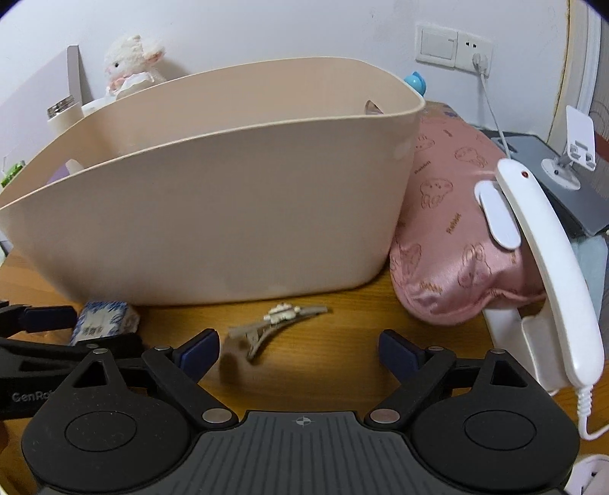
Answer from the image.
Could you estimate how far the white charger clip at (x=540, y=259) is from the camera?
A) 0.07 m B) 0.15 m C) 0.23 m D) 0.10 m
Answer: D
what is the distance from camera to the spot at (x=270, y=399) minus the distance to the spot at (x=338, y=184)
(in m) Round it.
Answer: 0.03 m.
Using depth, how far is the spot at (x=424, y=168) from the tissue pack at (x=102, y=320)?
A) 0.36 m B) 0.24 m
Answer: B
